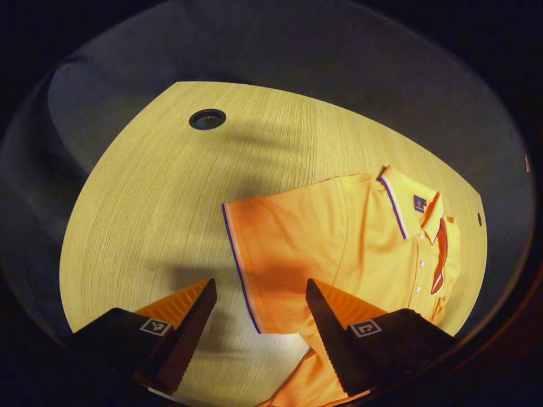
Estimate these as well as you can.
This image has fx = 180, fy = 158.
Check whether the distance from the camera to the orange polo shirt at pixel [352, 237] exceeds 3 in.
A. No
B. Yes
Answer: B
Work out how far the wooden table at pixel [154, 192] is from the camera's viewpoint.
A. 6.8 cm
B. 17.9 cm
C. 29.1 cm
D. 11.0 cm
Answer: B
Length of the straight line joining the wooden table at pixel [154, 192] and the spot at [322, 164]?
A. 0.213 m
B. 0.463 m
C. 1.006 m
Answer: A
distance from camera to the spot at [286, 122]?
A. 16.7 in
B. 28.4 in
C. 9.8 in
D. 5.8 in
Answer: C
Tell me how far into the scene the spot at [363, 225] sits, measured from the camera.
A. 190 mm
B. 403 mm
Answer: A
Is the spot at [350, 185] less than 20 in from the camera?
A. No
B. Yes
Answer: B
